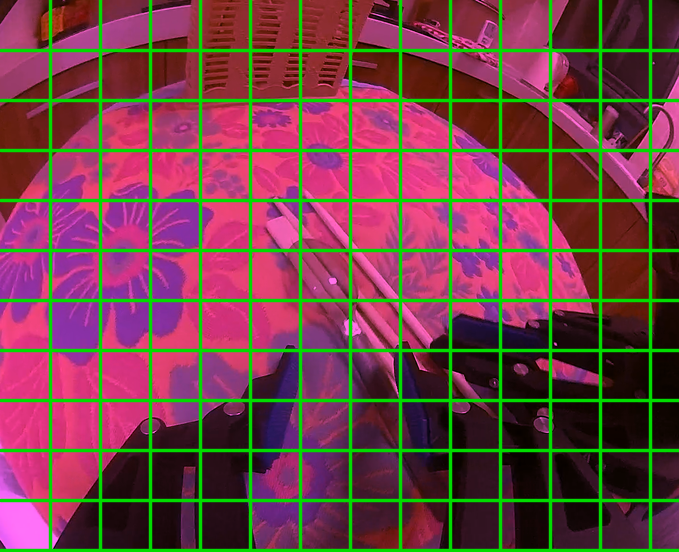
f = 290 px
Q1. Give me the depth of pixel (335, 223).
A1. 17.9 cm

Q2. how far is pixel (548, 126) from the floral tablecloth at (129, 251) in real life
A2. 110.9 cm

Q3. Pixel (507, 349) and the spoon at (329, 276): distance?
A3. 10.6 cm

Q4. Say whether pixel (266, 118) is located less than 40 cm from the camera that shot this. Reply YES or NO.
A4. YES

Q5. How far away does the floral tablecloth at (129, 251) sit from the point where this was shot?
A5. 13.4 cm

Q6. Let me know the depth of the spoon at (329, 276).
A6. 15.4 cm

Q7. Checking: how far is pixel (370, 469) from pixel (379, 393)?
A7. 3.7 cm

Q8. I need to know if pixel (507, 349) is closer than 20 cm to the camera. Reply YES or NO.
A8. YES

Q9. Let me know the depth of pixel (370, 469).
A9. 10.8 cm

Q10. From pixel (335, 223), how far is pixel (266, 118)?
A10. 15.3 cm

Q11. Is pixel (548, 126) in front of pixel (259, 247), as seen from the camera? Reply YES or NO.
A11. NO

